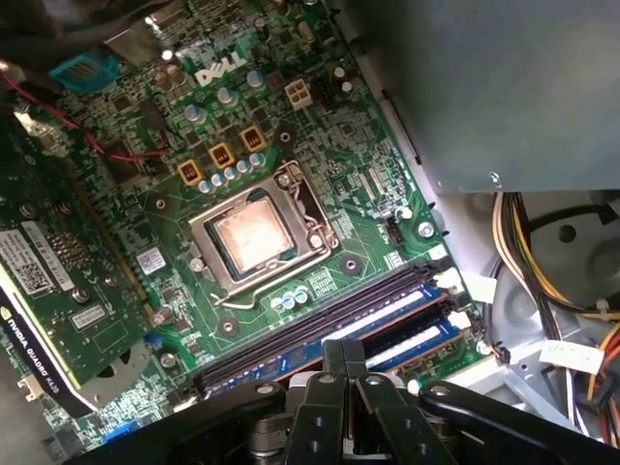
Along the camera's viewing axis, the graphics card near <48, 292> is 14.6 cm out.
The depth gap between the surface at <540, 165> and the farther surface at <183, 236> is 10.0 cm.
By my estimate, the surface at <466, 280> is 20.8 cm from the camera.
By my estimate, the surface at <392, 219> is 19.1 cm from the camera.
Seen from the camera, the surface at <205, 113> lies at a depth of 19.7 cm.
The range from the camera to the surface at <474, 46> is 10.6 cm.
The distance from the camera to the surface at <581, 155> is 8.7 cm.
